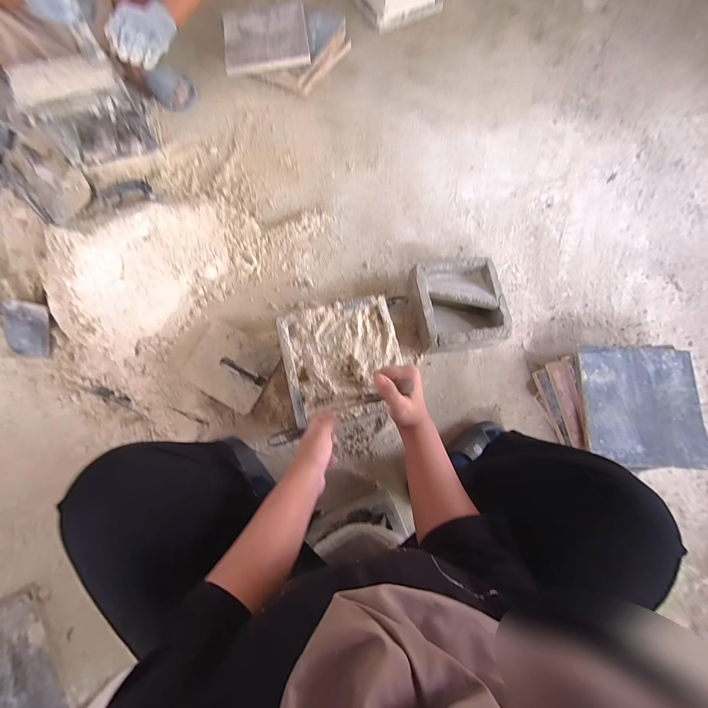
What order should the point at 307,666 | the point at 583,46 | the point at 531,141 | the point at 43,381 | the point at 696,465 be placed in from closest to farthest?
the point at 307,666 < the point at 696,465 < the point at 43,381 < the point at 531,141 < the point at 583,46

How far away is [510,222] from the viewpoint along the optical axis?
2.756 feet

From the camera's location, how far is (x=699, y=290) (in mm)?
818

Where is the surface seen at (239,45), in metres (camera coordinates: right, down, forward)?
(-0.328, -0.883, 0.903)

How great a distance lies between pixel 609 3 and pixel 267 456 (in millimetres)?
1705

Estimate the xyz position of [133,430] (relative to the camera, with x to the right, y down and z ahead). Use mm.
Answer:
(-504, 175, 722)

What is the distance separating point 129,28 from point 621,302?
4.236 ft

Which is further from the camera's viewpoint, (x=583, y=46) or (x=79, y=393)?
(x=583, y=46)

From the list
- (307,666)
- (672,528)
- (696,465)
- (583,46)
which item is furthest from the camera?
(583,46)

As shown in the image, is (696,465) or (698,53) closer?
(696,465)

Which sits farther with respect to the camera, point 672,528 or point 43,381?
point 43,381

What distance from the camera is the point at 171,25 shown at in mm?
723

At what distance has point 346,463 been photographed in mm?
722

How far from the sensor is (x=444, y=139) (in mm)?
869

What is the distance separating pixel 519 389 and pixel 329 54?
1103mm

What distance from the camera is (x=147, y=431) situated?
71.8cm

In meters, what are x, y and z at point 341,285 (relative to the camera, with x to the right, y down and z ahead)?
(-0.032, -0.177, 0.814)

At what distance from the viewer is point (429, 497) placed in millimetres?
378

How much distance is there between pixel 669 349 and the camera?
2.259ft

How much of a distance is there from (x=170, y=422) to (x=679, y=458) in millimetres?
1092

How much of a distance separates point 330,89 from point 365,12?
310 millimetres

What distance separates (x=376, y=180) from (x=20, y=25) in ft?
3.083

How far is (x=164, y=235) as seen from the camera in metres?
0.720
